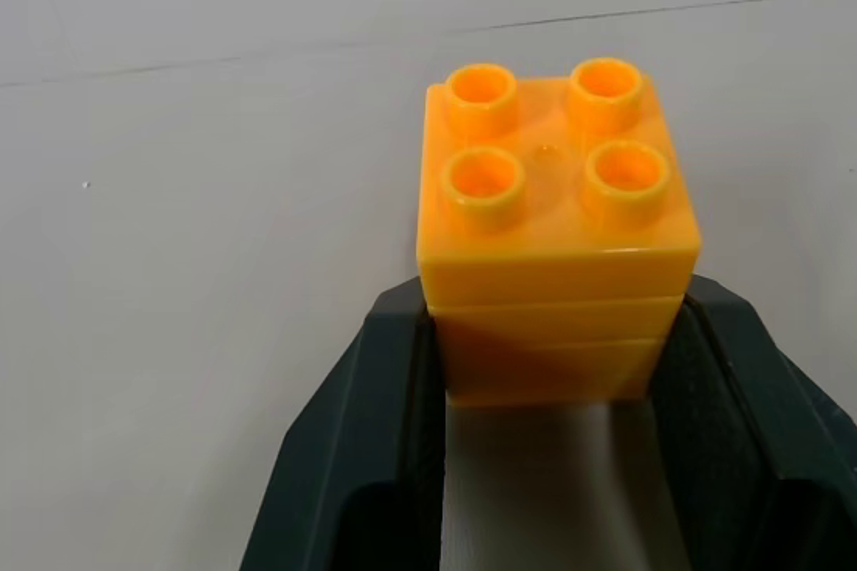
A ruler laid along the yellow cube would read about 1.8 inches.
The yellow cube is roughly 1.3 inches across.
